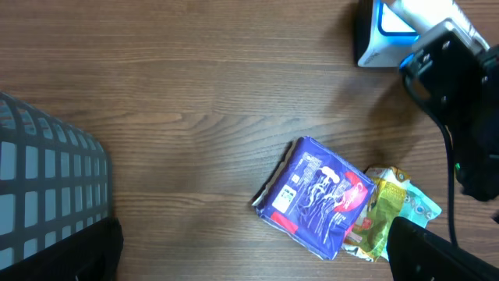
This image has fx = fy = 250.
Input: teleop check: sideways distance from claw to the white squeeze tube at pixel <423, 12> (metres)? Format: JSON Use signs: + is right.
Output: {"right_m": 0.163}
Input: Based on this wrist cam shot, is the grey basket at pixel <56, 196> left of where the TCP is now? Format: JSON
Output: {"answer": true}
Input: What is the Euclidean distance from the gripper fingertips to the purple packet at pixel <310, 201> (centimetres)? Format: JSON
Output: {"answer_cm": 26.1}
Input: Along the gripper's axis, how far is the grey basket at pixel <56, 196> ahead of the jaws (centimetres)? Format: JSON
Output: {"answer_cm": 11.1}
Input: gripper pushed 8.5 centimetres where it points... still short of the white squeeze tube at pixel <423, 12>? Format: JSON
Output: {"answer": true}
